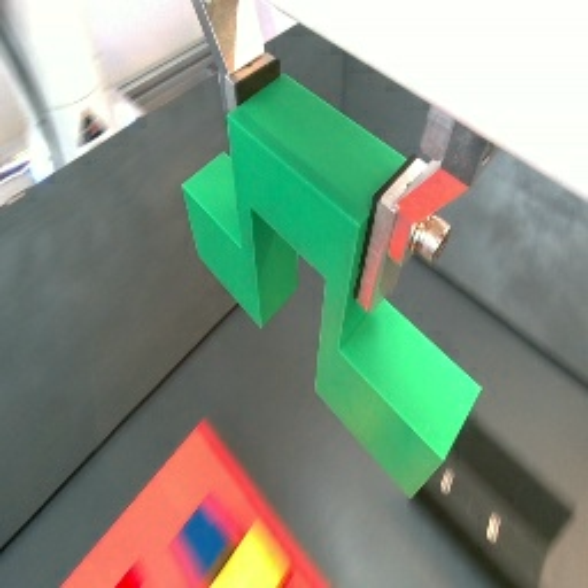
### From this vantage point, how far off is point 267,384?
44 cm

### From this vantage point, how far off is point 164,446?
40 cm

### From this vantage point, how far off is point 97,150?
39 cm

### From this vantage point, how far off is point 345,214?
12 cm

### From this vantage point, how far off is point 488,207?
48 cm

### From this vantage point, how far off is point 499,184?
48 cm

